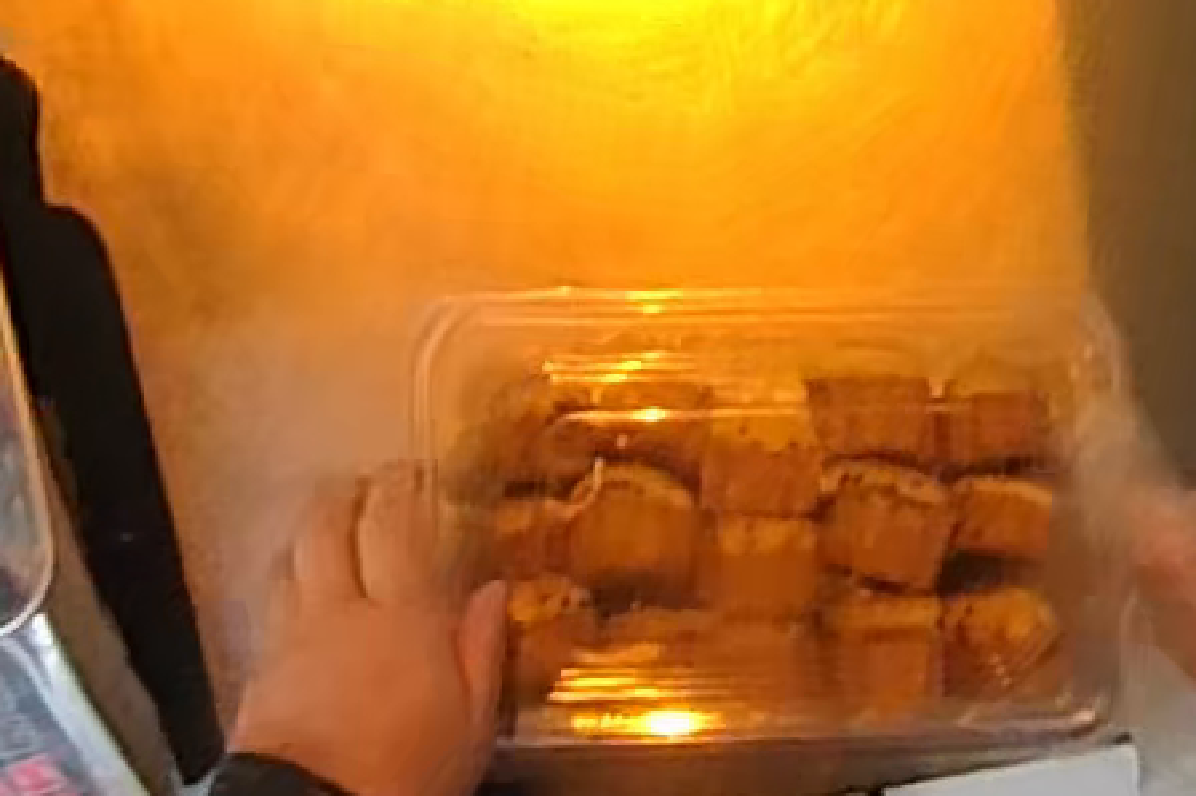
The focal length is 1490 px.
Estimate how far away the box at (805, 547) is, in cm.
50.1
